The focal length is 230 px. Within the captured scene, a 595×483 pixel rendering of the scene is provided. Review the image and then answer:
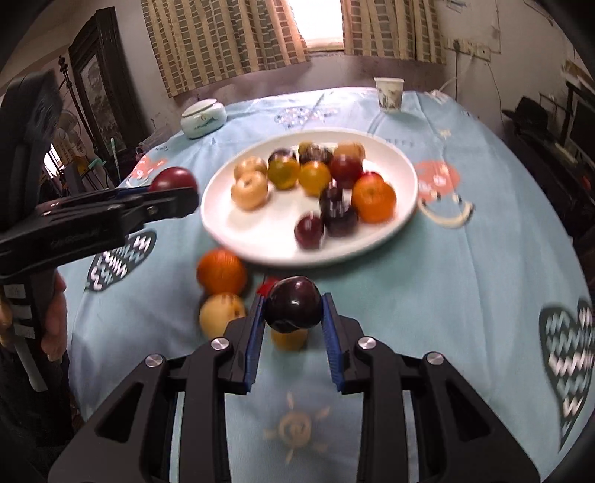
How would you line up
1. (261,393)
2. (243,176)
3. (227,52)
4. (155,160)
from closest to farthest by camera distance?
1. (261,393)
2. (243,176)
3. (155,160)
4. (227,52)

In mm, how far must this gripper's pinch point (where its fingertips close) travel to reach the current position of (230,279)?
75

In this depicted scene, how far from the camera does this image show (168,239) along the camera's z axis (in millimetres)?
277

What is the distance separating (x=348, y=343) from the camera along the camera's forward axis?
7.9 cm

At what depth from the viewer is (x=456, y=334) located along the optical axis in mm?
135

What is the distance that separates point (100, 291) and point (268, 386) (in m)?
0.279

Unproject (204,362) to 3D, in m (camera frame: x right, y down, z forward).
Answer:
(-0.030, 0.040, 0.065)

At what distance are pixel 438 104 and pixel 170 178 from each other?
2.149 ft

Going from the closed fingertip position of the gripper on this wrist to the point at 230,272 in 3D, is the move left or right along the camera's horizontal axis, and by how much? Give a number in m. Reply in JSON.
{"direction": "left", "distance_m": 0.053}

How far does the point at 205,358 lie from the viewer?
6.7cm

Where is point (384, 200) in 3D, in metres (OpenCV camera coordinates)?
(0.083, -0.040, 0.197)

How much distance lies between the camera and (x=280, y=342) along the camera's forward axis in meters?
0.154

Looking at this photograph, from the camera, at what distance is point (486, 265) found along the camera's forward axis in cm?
16.2

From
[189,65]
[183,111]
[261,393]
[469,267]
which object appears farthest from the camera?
[183,111]

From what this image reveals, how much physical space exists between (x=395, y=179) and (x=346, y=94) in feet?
1.548

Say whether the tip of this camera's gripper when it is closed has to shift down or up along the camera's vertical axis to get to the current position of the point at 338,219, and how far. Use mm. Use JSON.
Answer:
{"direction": "up", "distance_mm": 57}

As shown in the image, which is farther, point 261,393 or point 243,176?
point 243,176

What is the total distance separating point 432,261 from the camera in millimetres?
184

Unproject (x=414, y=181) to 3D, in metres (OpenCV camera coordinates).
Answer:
(0.127, -0.065, 0.212)

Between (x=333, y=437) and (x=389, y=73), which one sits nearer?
(x=333, y=437)

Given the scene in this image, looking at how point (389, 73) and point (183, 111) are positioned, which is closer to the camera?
point (389, 73)

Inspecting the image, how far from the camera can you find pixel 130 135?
1.211 metres

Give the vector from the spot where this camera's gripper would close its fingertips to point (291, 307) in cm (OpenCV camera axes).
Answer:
(-0.3, -0.7, -2.6)

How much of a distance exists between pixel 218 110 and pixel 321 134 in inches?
14.83

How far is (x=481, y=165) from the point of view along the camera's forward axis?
9.65 inches

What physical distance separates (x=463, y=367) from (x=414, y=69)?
121.8cm

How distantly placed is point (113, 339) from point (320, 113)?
58.0 centimetres
